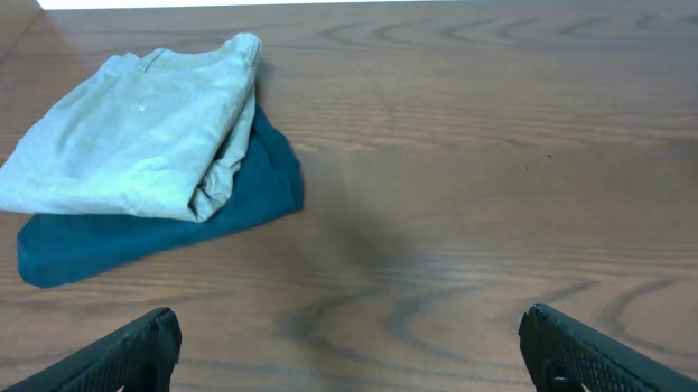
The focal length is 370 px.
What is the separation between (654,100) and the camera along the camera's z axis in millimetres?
505

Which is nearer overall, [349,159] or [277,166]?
[277,166]

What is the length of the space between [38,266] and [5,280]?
64 mm

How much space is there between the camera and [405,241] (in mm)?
393

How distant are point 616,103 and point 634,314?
30.7 cm

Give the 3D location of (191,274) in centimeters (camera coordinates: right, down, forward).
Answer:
(-16.3, 8.2, 37.5)

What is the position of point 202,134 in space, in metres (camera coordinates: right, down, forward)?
(-0.152, -0.063, 0.376)

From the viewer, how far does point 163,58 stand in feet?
1.679

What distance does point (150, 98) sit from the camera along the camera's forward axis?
454 mm

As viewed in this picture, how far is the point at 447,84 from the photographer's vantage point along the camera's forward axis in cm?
52.7

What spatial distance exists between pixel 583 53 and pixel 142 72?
65.6 cm

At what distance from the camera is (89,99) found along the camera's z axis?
455mm

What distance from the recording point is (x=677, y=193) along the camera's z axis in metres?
0.421

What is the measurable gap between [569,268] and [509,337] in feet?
0.341

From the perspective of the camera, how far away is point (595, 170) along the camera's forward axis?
440 mm

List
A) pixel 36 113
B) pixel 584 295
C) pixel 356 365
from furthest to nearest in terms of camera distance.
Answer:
pixel 36 113 > pixel 584 295 > pixel 356 365

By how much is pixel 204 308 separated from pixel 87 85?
0.354 m

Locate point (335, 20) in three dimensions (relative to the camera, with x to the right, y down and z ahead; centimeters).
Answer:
(-2.3, -29.9, 61.9)

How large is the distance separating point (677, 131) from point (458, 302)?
397mm

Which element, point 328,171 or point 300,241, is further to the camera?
point 328,171

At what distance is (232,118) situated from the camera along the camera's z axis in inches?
16.21

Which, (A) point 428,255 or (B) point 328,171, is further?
(B) point 328,171

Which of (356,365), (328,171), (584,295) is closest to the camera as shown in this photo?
(356,365)
